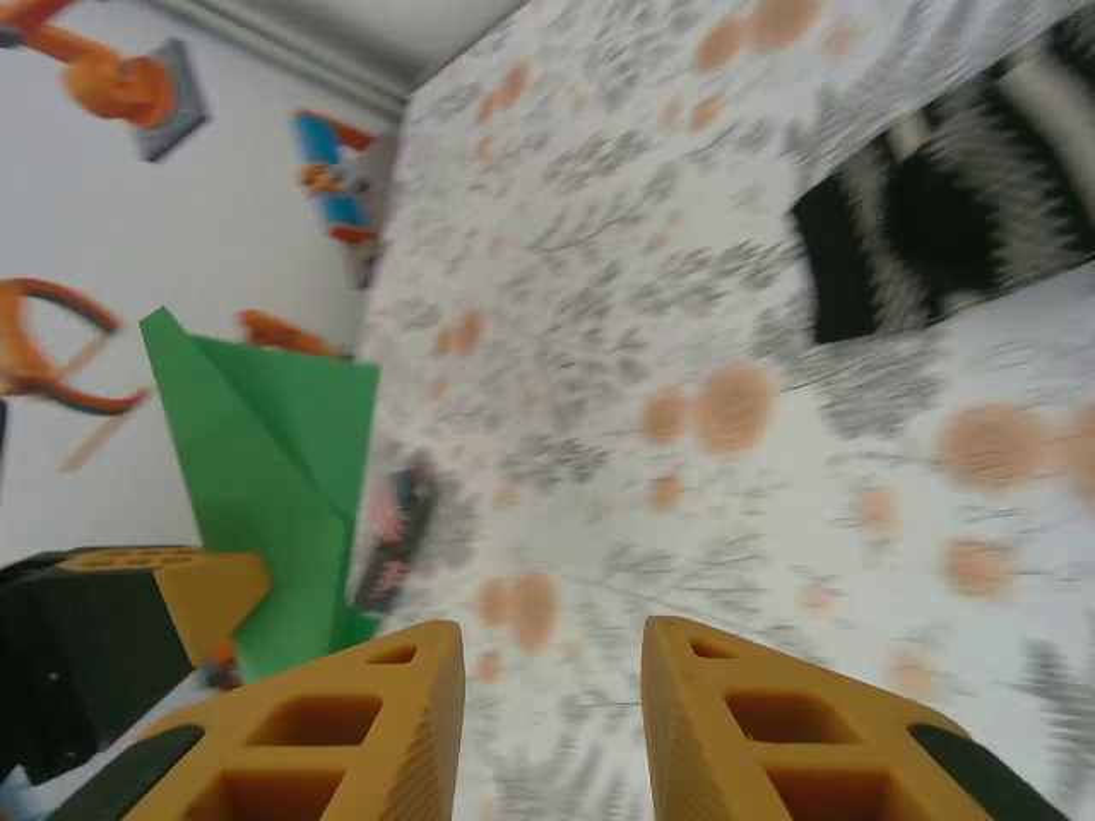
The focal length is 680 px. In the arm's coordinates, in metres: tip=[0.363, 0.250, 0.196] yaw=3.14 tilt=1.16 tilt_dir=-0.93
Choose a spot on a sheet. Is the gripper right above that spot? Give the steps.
Sheet: at (868, 505)
Spot straight below the gripper: (1058, 656)
Offset right in the image ≈ -0.047 m
Offset up in the image ≈ 0.053 m
Image right, in the arm's axes = (cos(yaw), sin(yaw)) = (cos(3.14), sin(3.14)) = (-1.000, 0.002)
Image up, in the arm's axes = (-sin(yaw), cos(yaw)) = (-0.002, -1.000)
Move = offset right × image right + offset up × image up = -0.047 × (-1.000, 0.002) + 0.053 × (-0.002, -1.000) = (0.047, -0.053) m
Goal = tip + move = (0.363, 0.250) + (0.047, -0.053) = (0.410, 0.197) m
Length of the move = √(0.047² + (-0.053)²) = 0.071 m
Lined up (within 0.02 m)? 0.071 ≥ 0.02, so no
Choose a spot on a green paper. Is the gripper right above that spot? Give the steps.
Green paper: at (267, 426)
Spot straight below the gripper: (1058, 656)
Offset right in the image ≈ -0.175 m
Offset up in the image ≈ 0.083 m
Image right, in the arm's axes = (cos(yaw), sin(yaw)) = (cos(3.14), sin(3.14)) = (-1.000, 0.002)
Image up, in the arm's axes = (-sin(yaw), cos(yaw)) = (-0.002, -1.000)
Move = offset right × image right + offset up × image up = -0.175 × (-1.000, 0.002) + 0.083 × (-0.002, -1.000) = (0.175, -0.083) m
Goal = tip + move = (0.363, 0.250) + (0.175, -0.083) = (0.538, 0.167) m
Length of the move = √(0.175² + (-0.083)²) = 0.194 m
Lined up (within 0.02 m)? 0.194 ≥ 0.02, so no
